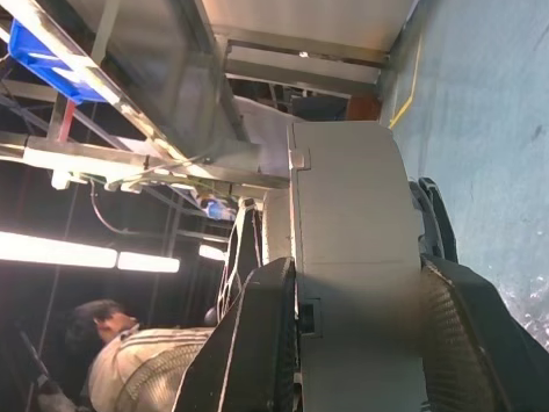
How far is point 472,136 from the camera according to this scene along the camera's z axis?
0.365 m

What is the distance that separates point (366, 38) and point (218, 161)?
1.285 feet

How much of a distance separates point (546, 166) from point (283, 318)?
0.714 ft

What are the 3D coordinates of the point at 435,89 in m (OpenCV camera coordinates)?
(0.194, -0.139, 0.540)

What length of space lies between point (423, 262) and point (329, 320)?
0.073 ft

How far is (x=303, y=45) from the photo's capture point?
96.8 cm

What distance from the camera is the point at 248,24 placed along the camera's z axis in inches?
37.29

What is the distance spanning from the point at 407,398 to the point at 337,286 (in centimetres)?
2.9

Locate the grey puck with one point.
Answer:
[355, 288]

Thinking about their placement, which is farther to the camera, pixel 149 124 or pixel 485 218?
pixel 149 124

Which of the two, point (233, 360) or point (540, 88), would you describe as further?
point (540, 88)

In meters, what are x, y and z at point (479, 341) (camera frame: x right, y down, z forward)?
(0.030, 0.020, 0.064)

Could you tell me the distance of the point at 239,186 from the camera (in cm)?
98.2

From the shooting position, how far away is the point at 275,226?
4.92 inches

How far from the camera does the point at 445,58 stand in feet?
1.708

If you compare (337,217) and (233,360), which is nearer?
(233,360)

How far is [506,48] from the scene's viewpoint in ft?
1.061

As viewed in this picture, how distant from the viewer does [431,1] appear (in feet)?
2.249
